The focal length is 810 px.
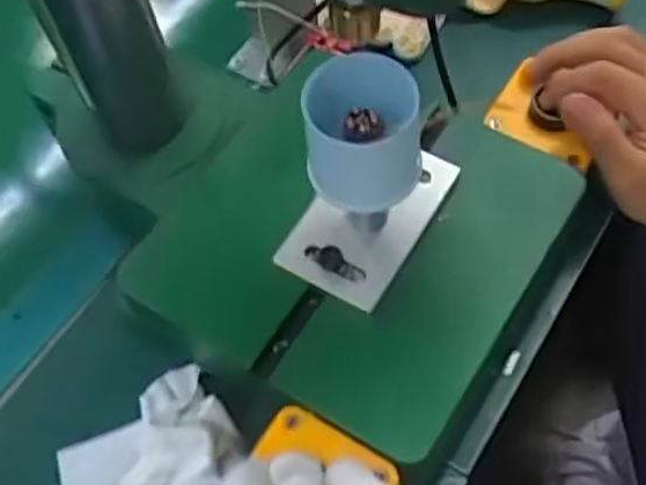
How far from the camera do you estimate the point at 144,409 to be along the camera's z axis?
464 millimetres

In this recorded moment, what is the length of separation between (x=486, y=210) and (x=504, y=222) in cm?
1.2

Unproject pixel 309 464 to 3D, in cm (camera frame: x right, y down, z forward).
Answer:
(-0.6, 10.1, 37.3)

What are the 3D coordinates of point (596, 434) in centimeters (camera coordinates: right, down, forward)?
(40.4, 28.3, 117.8)

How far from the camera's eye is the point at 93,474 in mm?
452

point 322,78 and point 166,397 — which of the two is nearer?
point 322,78

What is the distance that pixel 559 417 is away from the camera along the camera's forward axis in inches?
46.88

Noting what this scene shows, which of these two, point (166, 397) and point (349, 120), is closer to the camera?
point (349, 120)

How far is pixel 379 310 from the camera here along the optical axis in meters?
0.413

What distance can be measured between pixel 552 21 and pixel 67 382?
421mm

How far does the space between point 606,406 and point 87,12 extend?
1.013 m

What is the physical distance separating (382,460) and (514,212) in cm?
15.5

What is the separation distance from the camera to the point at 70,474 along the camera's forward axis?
1.500 feet

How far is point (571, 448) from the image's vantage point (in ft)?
3.849

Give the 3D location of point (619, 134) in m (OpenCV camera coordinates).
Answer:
(0.169, -0.061, 0.451)

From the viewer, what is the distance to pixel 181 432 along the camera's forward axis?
1.422ft

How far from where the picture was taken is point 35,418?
0.481 m

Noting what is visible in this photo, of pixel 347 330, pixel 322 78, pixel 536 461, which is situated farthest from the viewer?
pixel 536 461

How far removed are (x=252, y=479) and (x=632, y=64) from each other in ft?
1.004

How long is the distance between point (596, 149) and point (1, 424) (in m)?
0.373

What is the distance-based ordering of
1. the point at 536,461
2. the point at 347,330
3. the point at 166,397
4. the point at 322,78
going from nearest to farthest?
1. the point at 322,78
2. the point at 347,330
3. the point at 166,397
4. the point at 536,461

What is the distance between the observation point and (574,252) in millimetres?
498

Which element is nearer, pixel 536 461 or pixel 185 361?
pixel 185 361
